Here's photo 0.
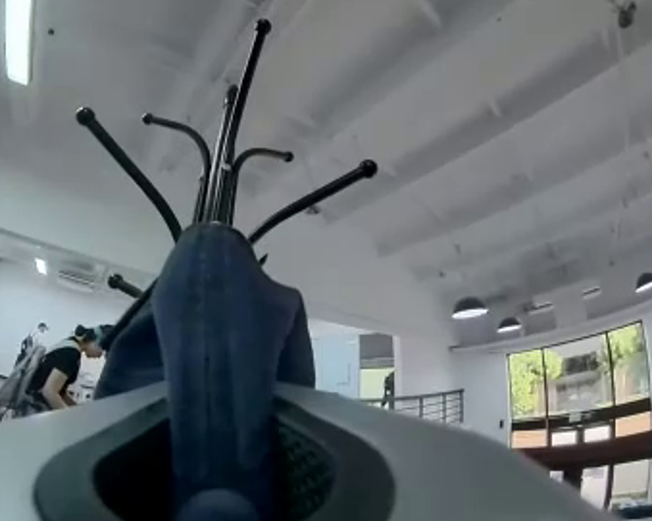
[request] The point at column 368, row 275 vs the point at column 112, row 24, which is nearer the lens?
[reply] the point at column 112, row 24
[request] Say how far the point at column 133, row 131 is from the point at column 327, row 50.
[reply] approximately 2.13 meters
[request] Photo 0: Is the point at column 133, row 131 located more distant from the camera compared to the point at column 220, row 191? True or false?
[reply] true
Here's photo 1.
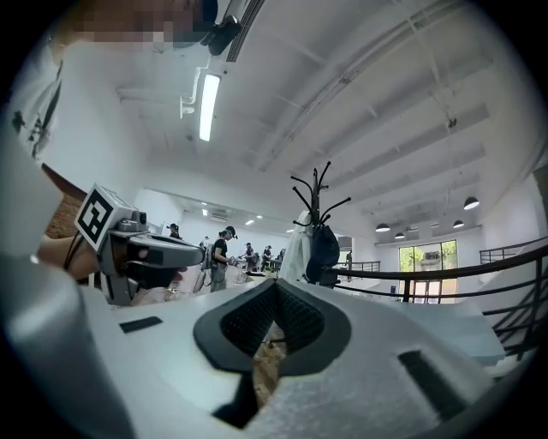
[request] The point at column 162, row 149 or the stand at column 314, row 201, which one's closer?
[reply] the stand at column 314, row 201
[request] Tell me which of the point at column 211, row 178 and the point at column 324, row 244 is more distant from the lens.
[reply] the point at column 211, row 178
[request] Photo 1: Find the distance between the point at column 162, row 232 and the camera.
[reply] approximately 4.21 meters
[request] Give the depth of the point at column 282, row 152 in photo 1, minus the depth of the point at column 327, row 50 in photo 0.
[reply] 0.99 meters
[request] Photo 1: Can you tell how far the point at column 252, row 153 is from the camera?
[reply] approximately 3.14 meters
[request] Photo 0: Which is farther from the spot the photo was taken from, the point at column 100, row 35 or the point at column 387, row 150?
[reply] the point at column 387, row 150
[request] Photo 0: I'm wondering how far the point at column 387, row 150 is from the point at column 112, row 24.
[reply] approximately 3.06 meters
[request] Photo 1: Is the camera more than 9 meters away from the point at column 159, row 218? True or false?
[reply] false
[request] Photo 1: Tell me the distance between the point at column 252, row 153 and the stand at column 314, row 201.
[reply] approximately 2.94 meters
